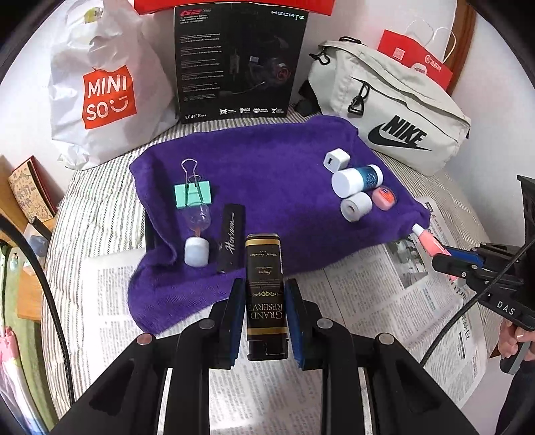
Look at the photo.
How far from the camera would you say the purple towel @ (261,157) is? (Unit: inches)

Estimated at 11 in.

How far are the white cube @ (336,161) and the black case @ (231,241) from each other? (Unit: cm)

It comes to 19 cm.

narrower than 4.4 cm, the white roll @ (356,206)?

yep

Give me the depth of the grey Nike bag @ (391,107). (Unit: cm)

It's 27 cm away.

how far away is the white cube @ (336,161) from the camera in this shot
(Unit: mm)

About 269 mm from the camera.

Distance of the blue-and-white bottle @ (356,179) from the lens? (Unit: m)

The blue-and-white bottle @ (356,179) sits about 0.24 m away.

